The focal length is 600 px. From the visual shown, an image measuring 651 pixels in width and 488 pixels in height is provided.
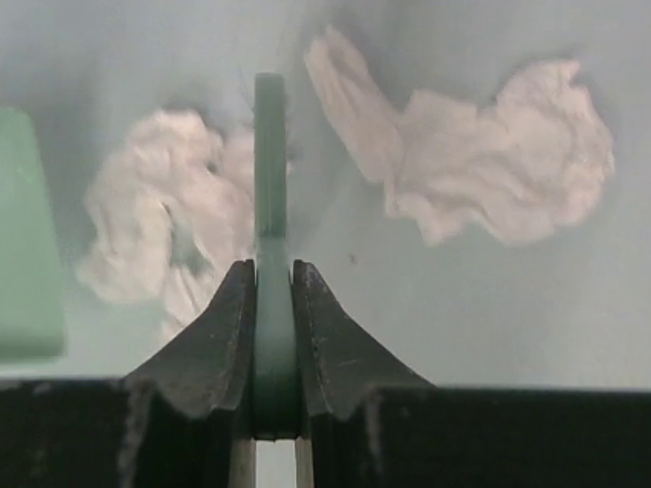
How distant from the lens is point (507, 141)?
0.339m

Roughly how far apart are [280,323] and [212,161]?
286mm

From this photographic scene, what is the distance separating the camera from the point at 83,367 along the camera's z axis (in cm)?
39.4

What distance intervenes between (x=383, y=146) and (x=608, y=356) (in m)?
0.165

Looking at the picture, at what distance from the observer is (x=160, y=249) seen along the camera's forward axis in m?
0.385

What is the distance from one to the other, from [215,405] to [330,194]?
0.983 feet

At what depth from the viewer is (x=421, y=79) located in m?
0.351

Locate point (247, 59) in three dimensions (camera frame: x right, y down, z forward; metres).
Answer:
(-0.051, -0.120, 0.377)

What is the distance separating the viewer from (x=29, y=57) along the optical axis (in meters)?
0.416

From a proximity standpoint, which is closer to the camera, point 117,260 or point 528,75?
point 528,75

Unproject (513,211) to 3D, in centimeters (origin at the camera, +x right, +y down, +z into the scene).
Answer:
(10.2, -1.9, 33.7)

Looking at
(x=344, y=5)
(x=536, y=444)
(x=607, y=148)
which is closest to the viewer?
(x=536, y=444)

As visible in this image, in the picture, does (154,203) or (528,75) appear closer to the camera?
(528,75)

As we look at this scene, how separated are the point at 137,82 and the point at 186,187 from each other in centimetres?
8.4

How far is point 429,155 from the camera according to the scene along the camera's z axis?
0.349 metres

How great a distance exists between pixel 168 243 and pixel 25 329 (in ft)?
0.326

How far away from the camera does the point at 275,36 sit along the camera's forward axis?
0.373 metres

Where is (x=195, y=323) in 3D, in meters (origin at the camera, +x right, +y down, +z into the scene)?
(-0.022, 0.013, 0.101)

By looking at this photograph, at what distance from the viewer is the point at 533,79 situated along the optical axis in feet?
1.104

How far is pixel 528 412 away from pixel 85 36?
443 mm

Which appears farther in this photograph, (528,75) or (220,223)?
(220,223)

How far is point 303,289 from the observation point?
12.1cm

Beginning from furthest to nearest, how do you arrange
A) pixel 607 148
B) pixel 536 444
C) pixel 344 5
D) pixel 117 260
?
1. pixel 117 260
2. pixel 344 5
3. pixel 607 148
4. pixel 536 444
